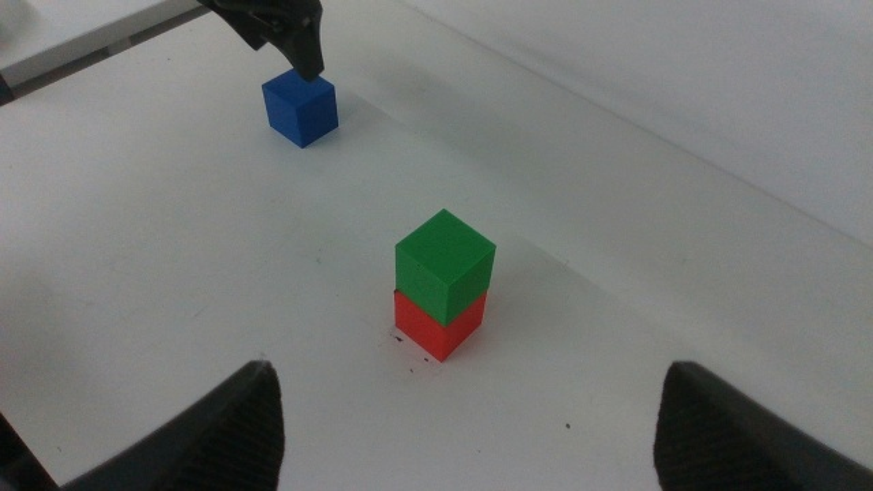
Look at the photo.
How far is it, along the gripper's heading, from the fingertips to the green cube located at (444, 257)?
[A] 89.6 inches
[B] 44.7 inches
[C] 11.1 inches
[D] 22.3 inches
Answer: C
